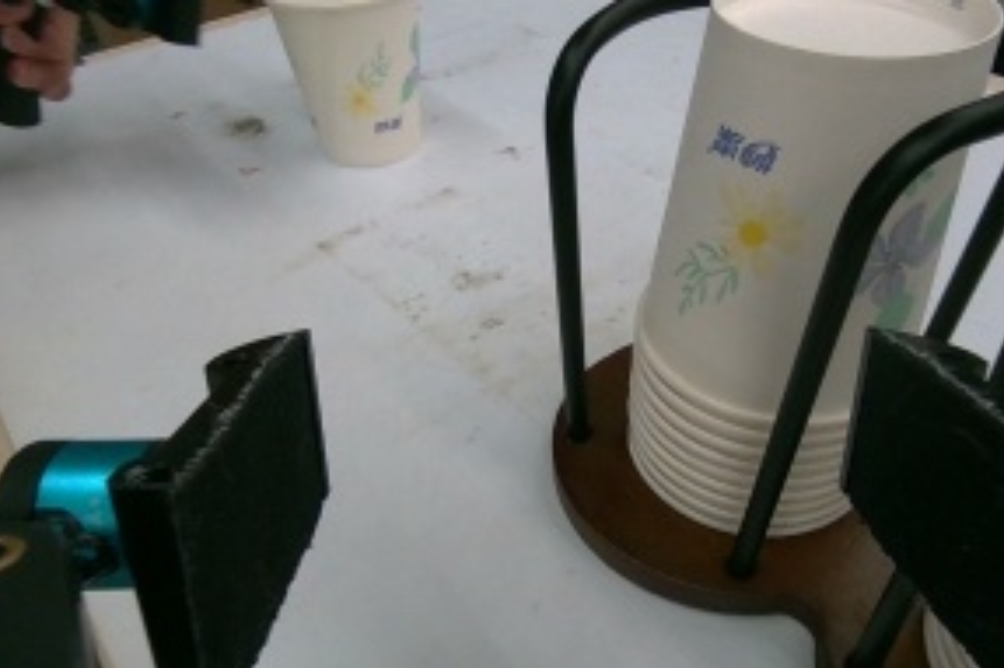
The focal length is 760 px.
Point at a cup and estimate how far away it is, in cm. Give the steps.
Position in the image: (351, 40)
Edges: (298, 84), (416, 80)
Apparent size = √((416 - 298)² + (84 - 80)²) = 118 px
Physical size ≈ 5.8 cm
Depth = focal length × physical size / apparent size = 760 × 5.8 / 118 = 37.4 cm
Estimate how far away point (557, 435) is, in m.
0.237
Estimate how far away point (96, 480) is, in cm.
7.9
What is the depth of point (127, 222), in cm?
36.4
